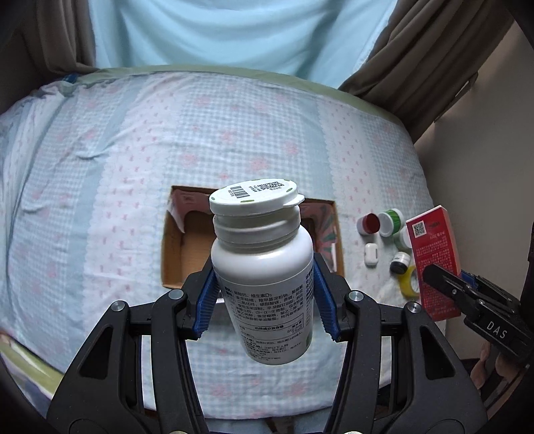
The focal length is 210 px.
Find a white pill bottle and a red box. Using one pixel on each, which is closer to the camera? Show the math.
White pill bottle: at (262, 250), depth ≈ 8.0 cm
Red box: at (429, 229), depth ≈ 14.5 cm
Depths: 8.0 < 14.5
Closer to the camera: white pill bottle
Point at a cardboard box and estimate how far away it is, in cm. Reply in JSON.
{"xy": [188, 240], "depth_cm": 37.9}
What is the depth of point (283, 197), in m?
0.078
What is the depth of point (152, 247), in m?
0.359
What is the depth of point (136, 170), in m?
0.404
